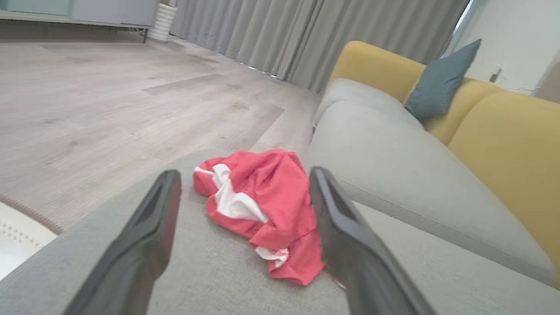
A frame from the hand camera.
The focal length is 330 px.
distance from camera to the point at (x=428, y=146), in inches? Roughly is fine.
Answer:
51 inches
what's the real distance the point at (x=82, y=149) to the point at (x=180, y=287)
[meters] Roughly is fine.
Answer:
0.96 meters
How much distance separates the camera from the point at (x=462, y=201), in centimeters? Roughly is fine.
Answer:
82 centimeters
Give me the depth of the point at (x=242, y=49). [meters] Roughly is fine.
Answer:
3.88 meters
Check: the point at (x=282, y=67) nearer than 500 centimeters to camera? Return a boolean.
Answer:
True
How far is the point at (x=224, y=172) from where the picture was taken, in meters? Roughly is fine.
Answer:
0.39 meters
